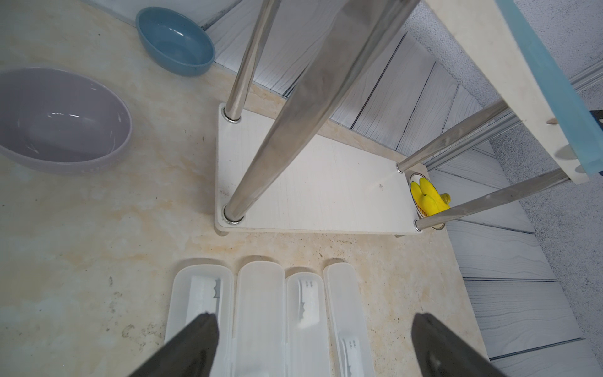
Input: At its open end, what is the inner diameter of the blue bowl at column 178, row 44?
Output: 10.5 cm
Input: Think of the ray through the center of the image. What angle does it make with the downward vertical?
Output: 42 degrees
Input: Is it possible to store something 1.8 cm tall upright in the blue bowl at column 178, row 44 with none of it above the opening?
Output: Yes
